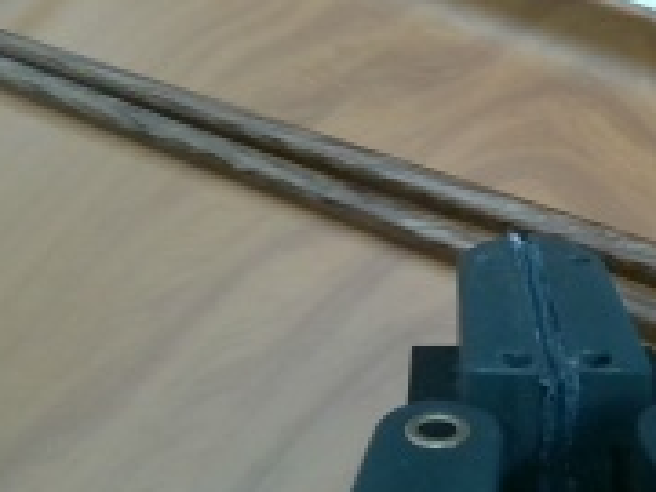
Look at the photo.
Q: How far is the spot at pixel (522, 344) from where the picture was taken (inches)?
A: 3.1in
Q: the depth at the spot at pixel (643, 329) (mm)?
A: 125mm
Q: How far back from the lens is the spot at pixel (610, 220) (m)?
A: 0.136m
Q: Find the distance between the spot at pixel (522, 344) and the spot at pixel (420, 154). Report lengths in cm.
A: 7.4cm
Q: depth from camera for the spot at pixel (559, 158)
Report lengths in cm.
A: 14.4cm
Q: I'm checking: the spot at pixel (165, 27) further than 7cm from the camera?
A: Yes
